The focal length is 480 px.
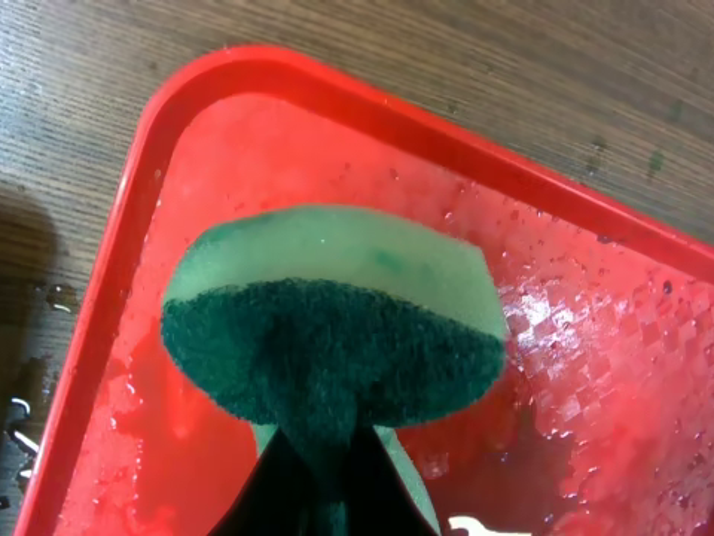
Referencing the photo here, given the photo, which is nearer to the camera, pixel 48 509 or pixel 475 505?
pixel 48 509

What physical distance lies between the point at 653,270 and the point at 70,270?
0.288 meters

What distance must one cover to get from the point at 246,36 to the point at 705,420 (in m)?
0.338

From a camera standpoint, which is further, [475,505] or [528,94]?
[475,505]

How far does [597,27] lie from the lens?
238mm

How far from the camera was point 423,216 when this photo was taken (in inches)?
8.77

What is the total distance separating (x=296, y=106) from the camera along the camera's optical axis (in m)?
0.196

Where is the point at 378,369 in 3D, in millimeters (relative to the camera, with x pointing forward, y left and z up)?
(76, -3, -16)

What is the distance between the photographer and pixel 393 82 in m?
0.211

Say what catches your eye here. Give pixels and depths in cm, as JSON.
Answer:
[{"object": "green sponge", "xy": [335, 319], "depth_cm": 7.2}]

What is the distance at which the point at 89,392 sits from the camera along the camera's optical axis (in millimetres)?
187

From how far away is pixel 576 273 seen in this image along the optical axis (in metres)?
0.255

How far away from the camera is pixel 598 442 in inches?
11.13

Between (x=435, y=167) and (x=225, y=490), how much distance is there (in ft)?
0.574

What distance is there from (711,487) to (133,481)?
34.9 centimetres

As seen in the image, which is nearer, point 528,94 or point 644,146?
point 528,94

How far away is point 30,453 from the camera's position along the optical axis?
188 mm

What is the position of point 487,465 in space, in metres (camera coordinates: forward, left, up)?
(0.261, -0.069, -0.105)
